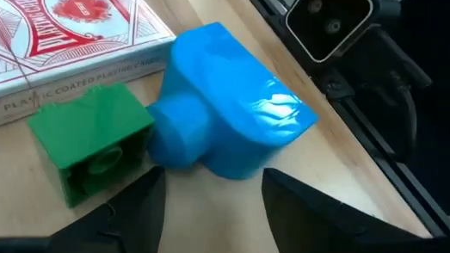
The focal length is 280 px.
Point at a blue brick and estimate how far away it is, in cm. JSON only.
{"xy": [237, 123], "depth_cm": 10.1}
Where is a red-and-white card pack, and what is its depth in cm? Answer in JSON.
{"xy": [35, 35], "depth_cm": 10.9}
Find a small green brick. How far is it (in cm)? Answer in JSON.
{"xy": [91, 139], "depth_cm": 8.0}
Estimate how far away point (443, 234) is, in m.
0.141
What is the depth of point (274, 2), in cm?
22.0
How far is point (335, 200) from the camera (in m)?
0.076
